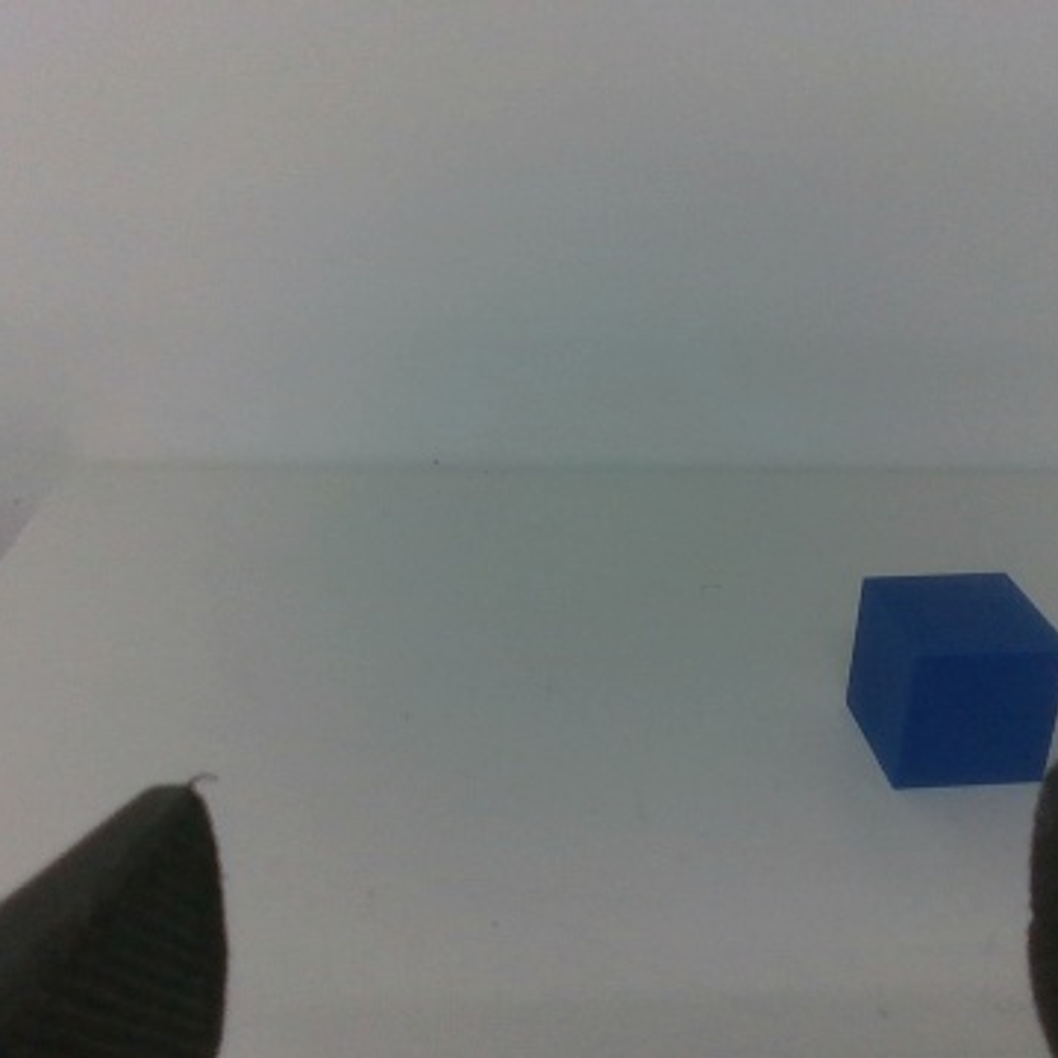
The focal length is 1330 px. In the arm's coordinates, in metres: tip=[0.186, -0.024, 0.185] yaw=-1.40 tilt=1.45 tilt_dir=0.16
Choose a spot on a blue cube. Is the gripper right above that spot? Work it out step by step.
Blue cube: at (956, 677)
Spot straight below the gripper: below the image
Error right in the image ≈ 0.123 m
Error up in the image ≈ 0.253 m
Image right, in the arm's axes = (cos(yaw), sin(yaw)) = (cos(-1.40), sin(-1.40)) = (0.170, -0.985)
Image up, in the arm's axes = (-sin(yaw), cos(yaw)) = (0.985, 0.170)
Move = error right × image right + error up × image up = 0.123 × (0.170, -0.985) + 0.253 × (0.985, 0.170) = (0.270, -0.078) m
Target = tip + move = (0.186, -0.024) + (0.270, -0.078) = (0.456, -0.102) m
Length of the move = √(0.270² + (-0.078)²) = 0.281 m
Lined up (within 0.02 m)? 0.281 ≥ 0.02, so no
